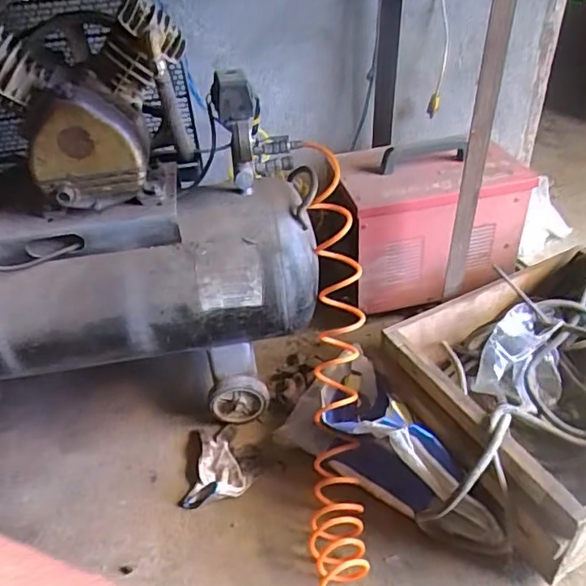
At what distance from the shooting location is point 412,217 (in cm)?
115.5

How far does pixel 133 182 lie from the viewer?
2.809 ft

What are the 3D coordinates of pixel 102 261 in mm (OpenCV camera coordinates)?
(-311, -52, 920)

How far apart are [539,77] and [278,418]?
1155 millimetres

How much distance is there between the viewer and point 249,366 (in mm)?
1098

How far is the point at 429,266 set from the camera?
48.26 inches

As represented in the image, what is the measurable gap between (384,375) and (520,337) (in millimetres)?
254

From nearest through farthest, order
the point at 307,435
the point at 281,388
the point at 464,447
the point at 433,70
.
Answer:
the point at 464,447, the point at 307,435, the point at 281,388, the point at 433,70

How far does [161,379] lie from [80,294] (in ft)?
1.279

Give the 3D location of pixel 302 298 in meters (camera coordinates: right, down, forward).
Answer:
(0.016, 0.009, 0.979)

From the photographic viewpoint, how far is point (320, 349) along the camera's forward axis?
125.2cm

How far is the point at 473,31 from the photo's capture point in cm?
141.3

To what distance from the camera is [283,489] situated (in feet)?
3.281

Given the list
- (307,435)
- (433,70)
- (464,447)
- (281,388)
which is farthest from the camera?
(433,70)

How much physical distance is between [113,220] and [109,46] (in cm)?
25.4

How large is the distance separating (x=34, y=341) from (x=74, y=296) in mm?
102

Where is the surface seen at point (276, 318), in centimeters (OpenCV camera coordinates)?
(-2.9, 4.5, 99.3)

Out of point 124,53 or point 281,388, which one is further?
point 281,388

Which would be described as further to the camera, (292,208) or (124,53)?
(292,208)

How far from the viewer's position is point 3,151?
1.039m

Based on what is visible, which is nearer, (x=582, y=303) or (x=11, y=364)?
(x=11, y=364)

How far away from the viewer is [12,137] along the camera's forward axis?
1.025m

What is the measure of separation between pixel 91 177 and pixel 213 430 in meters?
0.531
